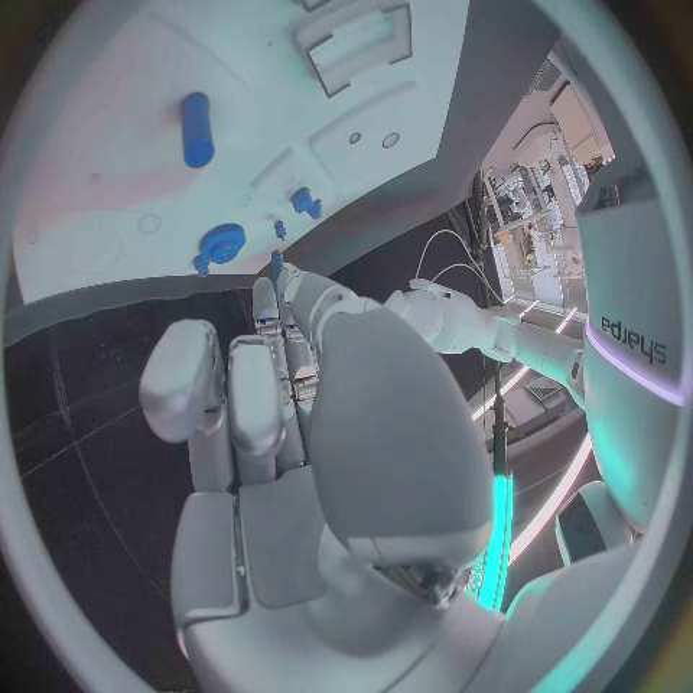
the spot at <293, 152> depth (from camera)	6 in
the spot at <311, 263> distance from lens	21 in
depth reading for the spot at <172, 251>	7 in
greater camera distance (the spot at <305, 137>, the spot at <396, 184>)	the spot at <396, 184>
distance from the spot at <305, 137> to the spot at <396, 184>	9 in
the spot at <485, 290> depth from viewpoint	22 in
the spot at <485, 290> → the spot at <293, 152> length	28 in
